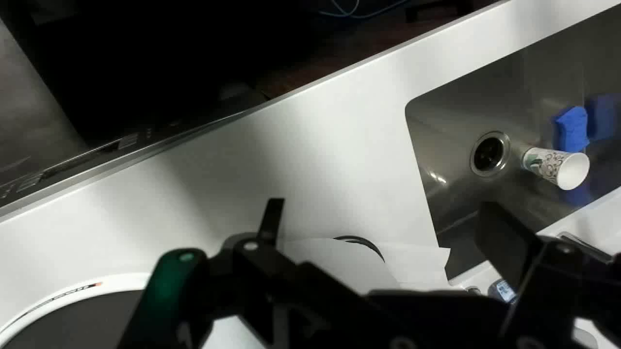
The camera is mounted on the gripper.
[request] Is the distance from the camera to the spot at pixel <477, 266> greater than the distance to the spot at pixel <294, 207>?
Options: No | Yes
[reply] Yes
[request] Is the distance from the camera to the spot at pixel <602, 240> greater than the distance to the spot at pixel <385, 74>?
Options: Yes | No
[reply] Yes
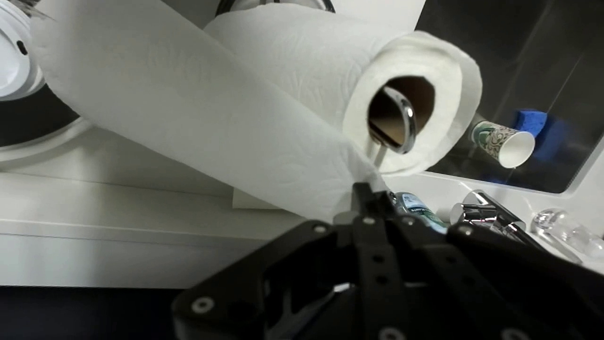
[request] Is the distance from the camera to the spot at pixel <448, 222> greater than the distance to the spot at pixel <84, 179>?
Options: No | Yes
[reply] Yes
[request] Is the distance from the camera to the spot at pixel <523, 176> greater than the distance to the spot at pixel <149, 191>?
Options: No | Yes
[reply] Yes
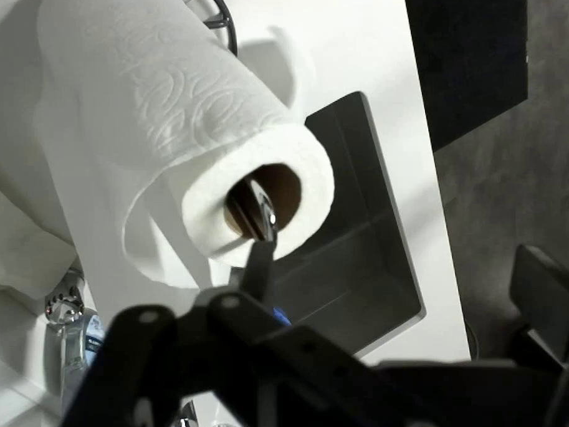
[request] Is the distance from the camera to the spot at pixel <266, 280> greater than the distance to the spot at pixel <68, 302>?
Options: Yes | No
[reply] No
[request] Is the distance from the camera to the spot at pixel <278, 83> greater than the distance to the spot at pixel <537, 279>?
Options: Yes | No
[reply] Yes
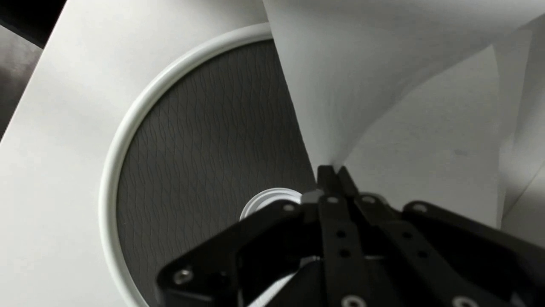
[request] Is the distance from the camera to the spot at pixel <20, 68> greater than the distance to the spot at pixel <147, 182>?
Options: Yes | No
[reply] Yes
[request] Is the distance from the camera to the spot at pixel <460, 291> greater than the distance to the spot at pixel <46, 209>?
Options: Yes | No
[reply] No
